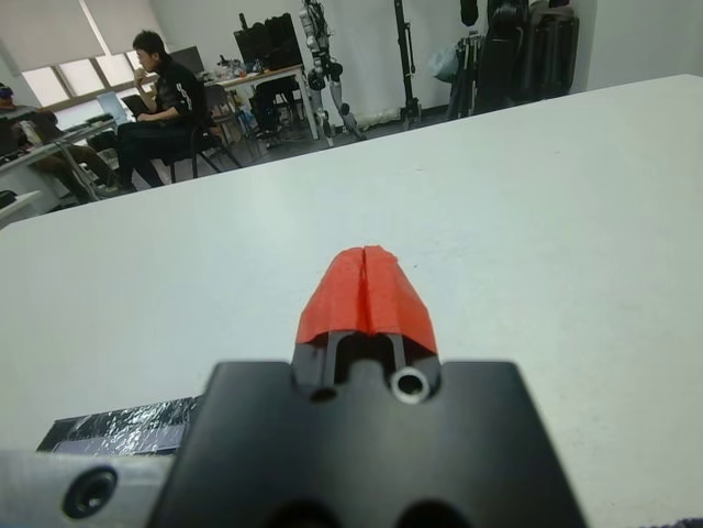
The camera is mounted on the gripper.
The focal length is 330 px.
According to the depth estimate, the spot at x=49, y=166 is 7.9 ft from the camera.
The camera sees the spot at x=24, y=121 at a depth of 6.9 ft.
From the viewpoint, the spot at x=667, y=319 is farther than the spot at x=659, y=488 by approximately 0.2 ft.
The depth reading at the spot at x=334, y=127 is 10.2 ft.
